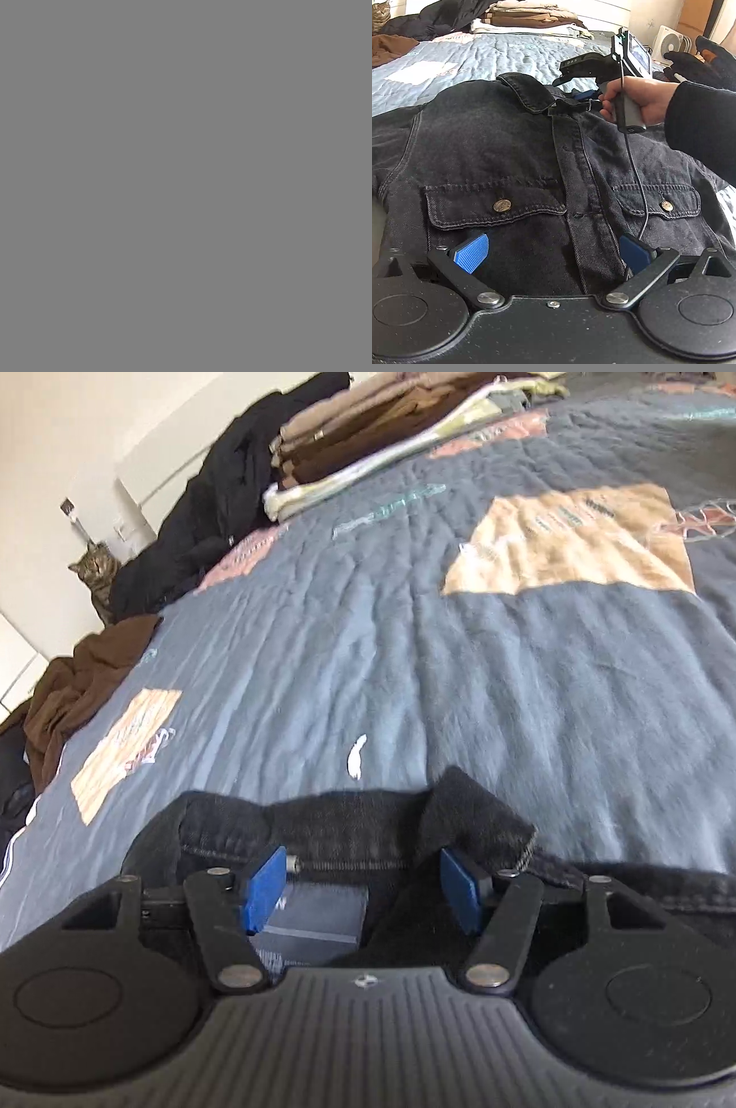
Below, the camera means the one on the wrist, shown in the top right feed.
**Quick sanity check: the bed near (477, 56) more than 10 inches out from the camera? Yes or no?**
yes

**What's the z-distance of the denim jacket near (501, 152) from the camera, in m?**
0.257

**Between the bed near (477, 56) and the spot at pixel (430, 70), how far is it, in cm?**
18.0

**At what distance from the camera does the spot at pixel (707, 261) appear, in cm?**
7.4

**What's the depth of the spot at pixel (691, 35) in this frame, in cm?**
128.7

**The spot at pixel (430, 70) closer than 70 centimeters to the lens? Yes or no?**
yes

